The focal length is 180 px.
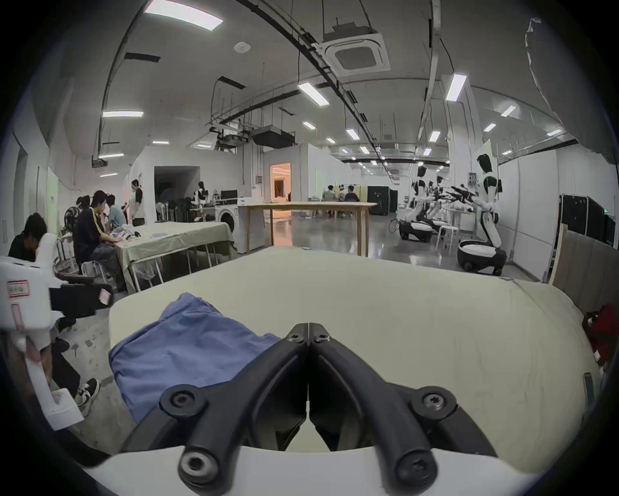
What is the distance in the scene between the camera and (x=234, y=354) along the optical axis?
1.148ft

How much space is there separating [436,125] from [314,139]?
18.316 ft

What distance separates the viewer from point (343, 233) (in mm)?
4381

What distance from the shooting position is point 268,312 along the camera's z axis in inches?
20.97

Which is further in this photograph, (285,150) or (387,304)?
(285,150)

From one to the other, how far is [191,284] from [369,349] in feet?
2.452

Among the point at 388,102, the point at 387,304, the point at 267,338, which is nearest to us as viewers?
the point at 267,338

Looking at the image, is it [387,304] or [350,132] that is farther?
[350,132]

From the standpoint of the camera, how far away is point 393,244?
3.206m

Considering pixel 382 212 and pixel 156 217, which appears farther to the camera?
pixel 382 212

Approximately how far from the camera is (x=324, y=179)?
7634mm

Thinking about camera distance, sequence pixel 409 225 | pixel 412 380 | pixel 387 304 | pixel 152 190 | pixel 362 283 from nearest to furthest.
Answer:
pixel 412 380
pixel 387 304
pixel 362 283
pixel 409 225
pixel 152 190

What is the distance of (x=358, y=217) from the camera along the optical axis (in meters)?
1.779

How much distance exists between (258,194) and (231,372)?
8055mm

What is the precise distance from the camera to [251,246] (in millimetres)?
2675

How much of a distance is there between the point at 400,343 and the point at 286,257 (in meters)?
0.793

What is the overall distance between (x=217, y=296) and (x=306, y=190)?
680.1 centimetres

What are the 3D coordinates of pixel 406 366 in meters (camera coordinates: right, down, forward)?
(0.207, 0.252, 0.301)

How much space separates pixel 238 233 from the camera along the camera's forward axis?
254.7 centimetres

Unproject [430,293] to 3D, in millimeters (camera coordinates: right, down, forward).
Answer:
(470, 174, 597)

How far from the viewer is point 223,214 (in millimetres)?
2591

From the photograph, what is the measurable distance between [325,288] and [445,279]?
0.576m

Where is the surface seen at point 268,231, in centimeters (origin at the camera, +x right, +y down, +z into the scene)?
(-74.1, -29.6, 320.3)
